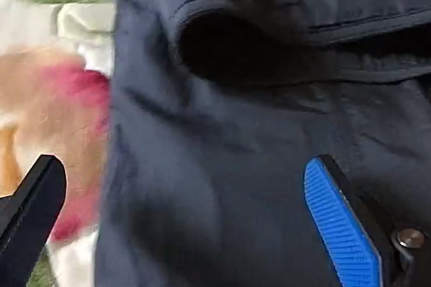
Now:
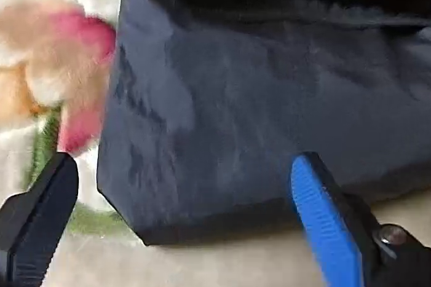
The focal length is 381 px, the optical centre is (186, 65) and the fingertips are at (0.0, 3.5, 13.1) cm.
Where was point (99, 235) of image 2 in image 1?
out of view
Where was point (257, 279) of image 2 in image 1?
out of view
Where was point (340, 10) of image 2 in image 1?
[372, 60]
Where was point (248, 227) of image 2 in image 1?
out of view
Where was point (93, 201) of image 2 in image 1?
out of view
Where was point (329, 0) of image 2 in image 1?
[360, 50]
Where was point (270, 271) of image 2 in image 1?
out of view
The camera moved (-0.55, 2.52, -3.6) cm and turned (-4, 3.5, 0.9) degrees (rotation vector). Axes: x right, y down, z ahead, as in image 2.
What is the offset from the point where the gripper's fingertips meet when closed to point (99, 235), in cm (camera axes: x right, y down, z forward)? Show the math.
Same point in image 1: out of view, so can't triangulate
Estimated depth ≈ 15.9 cm
Right of the camera ≈ -4.0 cm
Down from the camera ≈ 7.7 cm
From the fingertips = (right, down, depth) - fingertips = (-4.0, 7.7, 15.9) - (0.0, 3.5, 13.1) = (-4.0, 4.2, 2.8) cm
Would closing now pinch that exact spot? no
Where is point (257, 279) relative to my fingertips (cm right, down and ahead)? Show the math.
Same point in image 1: out of view, so can't triangulate
Estimated depth ≈ 14.4 cm
Right of the camera ≈ 3.1 cm
Down from the camera ≈ 9.2 cm
From the fingertips = (right, down, depth) - fingertips = (3.1, 9.2, 14.4) - (0.0, 3.5, 13.1) = (3.1, 5.7, 1.3) cm
Would closing now pinch that exact spot? no
